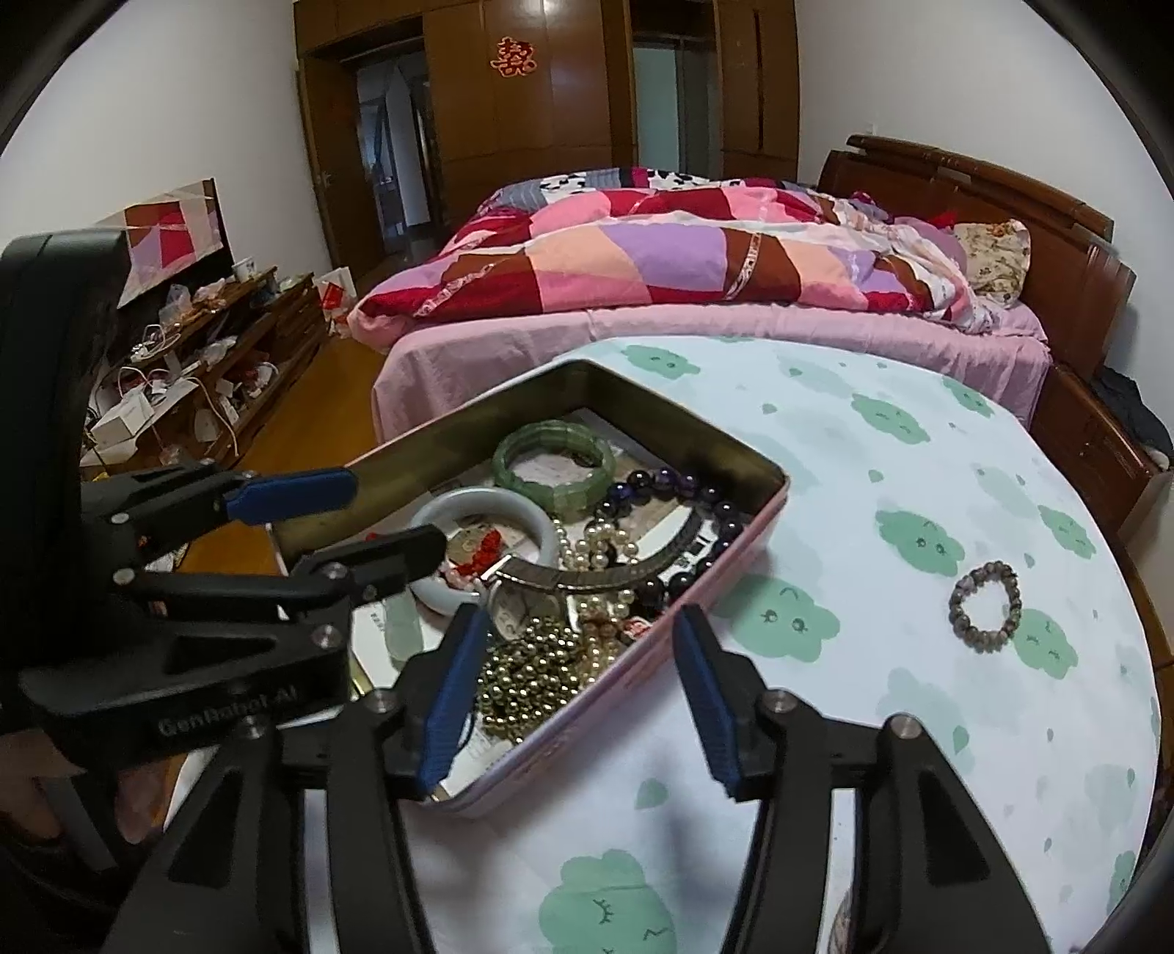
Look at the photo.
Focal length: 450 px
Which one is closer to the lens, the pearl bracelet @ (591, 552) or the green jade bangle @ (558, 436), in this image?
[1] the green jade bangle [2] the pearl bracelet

2

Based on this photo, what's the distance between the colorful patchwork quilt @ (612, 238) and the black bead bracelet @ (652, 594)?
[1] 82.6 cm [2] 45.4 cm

1

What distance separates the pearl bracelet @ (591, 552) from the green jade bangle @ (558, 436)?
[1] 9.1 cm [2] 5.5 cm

1

